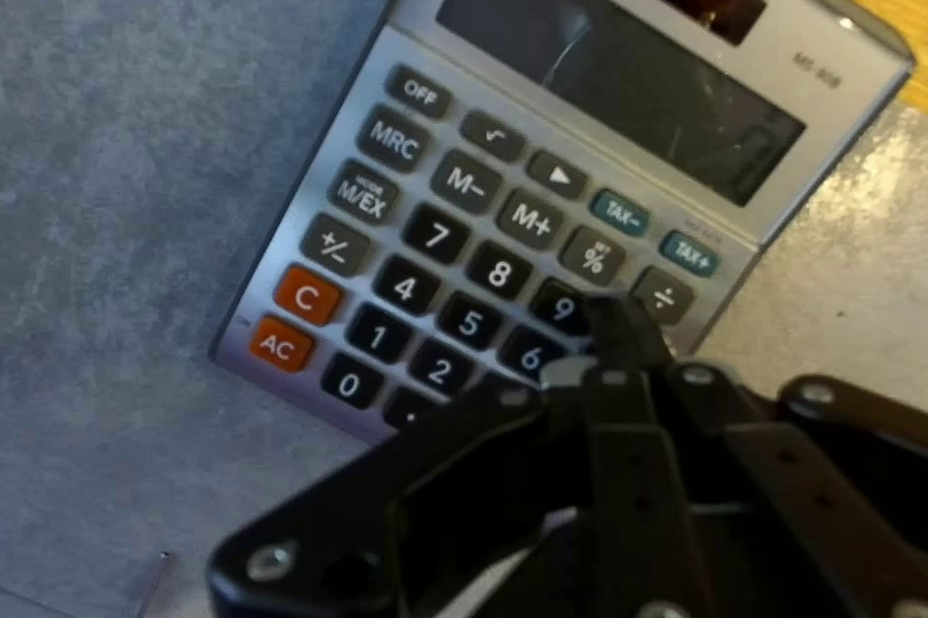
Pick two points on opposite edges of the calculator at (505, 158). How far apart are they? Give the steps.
Actual size ≈ 10.3 cm
Edge pixels: (350, 79), (742, 280)
Size in the image = √((742 - 350)² + (280 - 79)²) = 441 px
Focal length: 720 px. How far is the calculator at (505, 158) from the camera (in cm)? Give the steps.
Distance from the camera = focal length · actual size / size in the image = 720 · 10.3 / 441 = 16.8 cm
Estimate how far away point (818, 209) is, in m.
0.186
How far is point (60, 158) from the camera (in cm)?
17.8
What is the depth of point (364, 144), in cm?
16.4
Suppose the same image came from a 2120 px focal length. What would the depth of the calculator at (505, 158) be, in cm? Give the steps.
Distance from the camera = focal length · actual size / size in the image = 2120 · 10.3 / 441 = 49.5 cm
